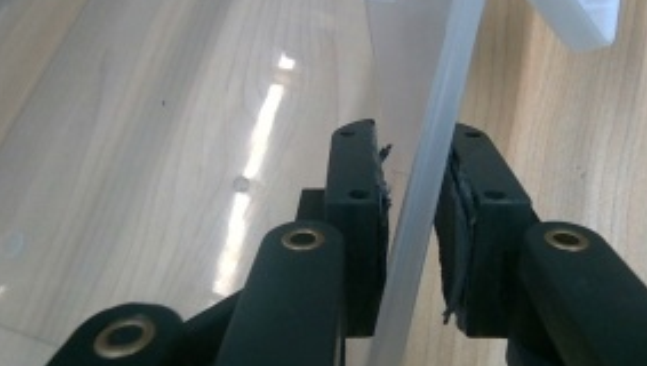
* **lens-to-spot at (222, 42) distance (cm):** 21
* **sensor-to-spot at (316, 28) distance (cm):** 21
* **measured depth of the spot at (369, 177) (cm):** 9
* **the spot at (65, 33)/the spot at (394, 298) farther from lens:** spot at (65, 33)
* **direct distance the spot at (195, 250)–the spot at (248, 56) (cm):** 8
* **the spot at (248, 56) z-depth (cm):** 21
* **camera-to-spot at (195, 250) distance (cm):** 18
